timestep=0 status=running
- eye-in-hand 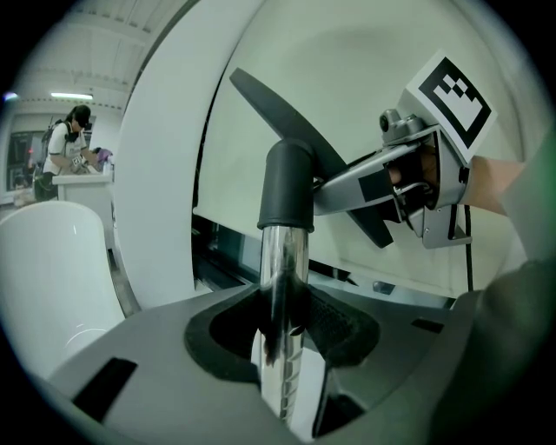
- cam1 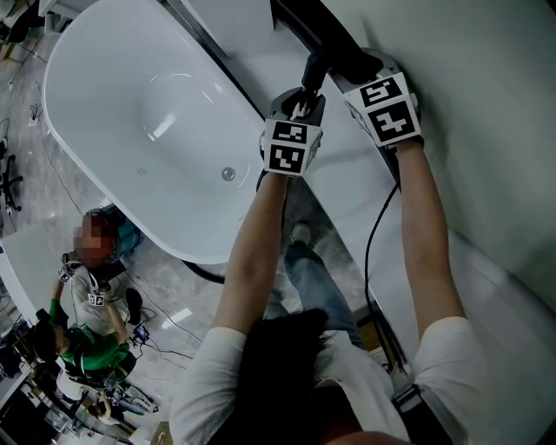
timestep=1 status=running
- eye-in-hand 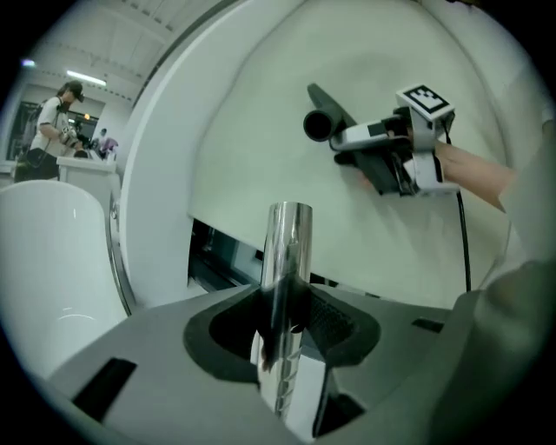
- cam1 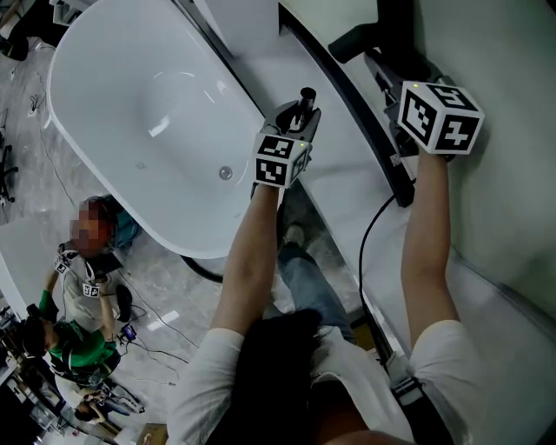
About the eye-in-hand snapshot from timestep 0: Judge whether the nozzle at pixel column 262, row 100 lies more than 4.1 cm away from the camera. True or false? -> true
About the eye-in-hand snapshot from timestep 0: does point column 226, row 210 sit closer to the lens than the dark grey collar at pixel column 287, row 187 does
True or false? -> false
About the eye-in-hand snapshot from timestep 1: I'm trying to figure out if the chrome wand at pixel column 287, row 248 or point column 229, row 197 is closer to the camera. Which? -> the chrome wand at pixel column 287, row 248
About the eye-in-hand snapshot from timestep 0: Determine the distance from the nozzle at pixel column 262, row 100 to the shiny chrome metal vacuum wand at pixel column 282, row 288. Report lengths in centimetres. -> 16.4 cm
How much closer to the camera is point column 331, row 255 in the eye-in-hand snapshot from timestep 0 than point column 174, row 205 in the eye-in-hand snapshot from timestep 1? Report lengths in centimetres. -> 12.5 cm
